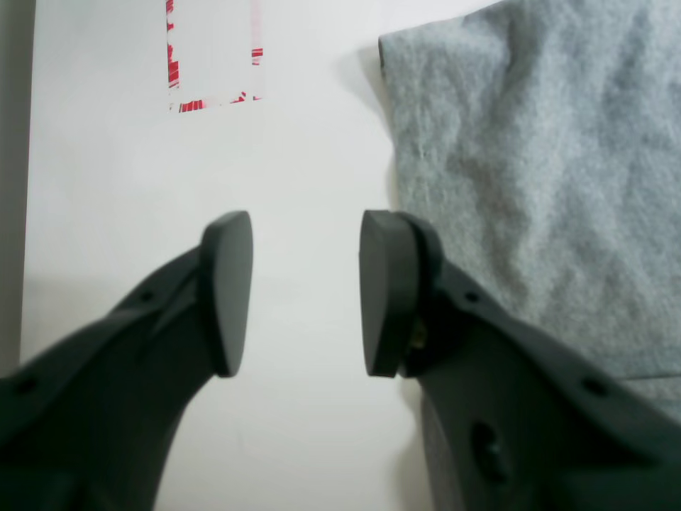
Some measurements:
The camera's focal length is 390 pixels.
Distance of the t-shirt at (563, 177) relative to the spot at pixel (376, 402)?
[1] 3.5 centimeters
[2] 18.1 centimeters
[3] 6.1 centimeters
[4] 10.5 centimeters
[2]

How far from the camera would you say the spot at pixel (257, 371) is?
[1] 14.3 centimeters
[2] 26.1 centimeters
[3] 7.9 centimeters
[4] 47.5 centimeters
[2]

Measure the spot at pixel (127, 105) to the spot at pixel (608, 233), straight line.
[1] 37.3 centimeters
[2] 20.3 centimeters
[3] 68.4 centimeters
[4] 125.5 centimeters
[1]

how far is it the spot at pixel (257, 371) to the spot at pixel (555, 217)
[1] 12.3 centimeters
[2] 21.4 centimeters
[2]

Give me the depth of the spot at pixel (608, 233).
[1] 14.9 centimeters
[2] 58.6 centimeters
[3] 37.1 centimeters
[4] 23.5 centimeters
[4]

